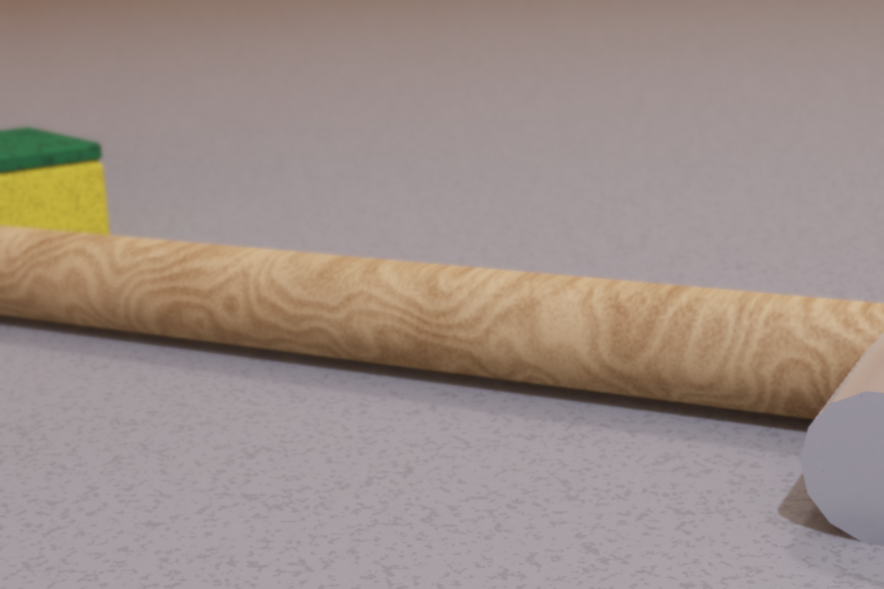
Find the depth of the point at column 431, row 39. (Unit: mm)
1336 mm

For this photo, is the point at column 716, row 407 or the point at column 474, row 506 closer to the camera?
the point at column 474, row 506

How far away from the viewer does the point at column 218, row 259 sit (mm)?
341 mm

